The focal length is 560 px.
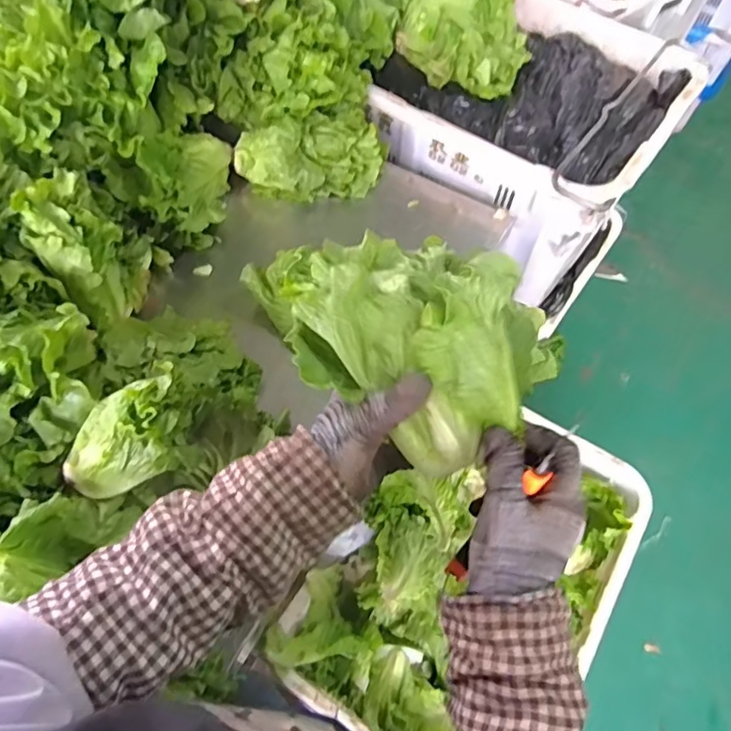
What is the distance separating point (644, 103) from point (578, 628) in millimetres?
920

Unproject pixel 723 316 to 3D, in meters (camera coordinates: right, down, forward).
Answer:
(1.148, -0.158, 1.796)

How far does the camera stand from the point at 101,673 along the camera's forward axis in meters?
0.31

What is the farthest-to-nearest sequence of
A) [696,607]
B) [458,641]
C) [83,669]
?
1. [696,607]
2. [458,641]
3. [83,669]

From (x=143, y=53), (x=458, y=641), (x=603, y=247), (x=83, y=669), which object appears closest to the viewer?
(x=83, y=669)

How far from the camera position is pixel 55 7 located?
583 mm

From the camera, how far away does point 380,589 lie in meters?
0.94

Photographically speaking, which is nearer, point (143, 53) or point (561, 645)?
point (561, 645)

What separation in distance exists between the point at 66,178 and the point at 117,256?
10.3cm

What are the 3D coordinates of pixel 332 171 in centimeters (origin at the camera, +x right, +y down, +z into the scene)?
(-4.9, -28.7, 82.7)

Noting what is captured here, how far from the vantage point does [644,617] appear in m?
1.34

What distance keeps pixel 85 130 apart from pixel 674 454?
5.014 ft

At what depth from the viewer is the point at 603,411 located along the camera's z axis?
5.389 ft

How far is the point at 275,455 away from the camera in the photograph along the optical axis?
0.38 m

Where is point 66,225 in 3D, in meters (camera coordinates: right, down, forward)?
(-0.323, -0.152, 0.604)

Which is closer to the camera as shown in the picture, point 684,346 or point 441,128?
point 441,128

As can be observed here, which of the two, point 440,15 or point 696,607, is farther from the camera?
point 696,607

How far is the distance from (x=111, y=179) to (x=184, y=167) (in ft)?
0.36

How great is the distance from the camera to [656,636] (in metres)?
1.31

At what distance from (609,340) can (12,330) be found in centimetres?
165.7

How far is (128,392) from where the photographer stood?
475 mm

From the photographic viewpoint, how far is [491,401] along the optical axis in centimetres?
37.1

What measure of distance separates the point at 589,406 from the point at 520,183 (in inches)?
38.96
